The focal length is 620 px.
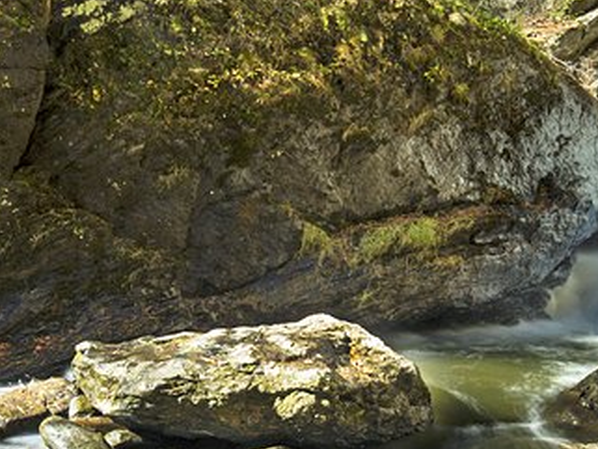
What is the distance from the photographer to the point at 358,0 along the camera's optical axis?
9769mm

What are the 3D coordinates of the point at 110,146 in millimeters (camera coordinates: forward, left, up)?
(8198, 2407, 955)

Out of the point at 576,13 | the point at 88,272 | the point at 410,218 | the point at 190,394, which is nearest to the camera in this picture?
the point at 190,394

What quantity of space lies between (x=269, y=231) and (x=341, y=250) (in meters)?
1.18

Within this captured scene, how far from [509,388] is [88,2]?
301 inches

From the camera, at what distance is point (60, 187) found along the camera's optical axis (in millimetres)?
8042

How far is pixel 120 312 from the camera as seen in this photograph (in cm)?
862

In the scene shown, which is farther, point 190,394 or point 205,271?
point 205,271

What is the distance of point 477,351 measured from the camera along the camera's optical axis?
1028 cm

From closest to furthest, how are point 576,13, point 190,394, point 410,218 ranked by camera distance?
point 190,394 → point 410,218 → point 576,13

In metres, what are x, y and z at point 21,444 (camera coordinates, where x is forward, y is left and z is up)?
(7.02, 3.26, -2.60)

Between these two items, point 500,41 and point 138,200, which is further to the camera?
point 500,41

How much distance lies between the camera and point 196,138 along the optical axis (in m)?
8.51

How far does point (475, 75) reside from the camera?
1020cm

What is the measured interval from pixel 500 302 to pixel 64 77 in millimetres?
8003

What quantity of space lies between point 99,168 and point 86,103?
802 millimetres

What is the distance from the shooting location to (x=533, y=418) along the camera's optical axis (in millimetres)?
7618

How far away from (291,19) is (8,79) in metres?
3.91

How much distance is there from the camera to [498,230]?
1035cm

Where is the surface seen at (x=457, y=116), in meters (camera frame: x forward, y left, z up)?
(10.03, -2.52, 1.66)

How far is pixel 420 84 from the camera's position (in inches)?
385

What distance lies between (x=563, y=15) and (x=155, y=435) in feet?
38.7

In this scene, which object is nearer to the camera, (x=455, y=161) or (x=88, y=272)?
(x=88, y=272)
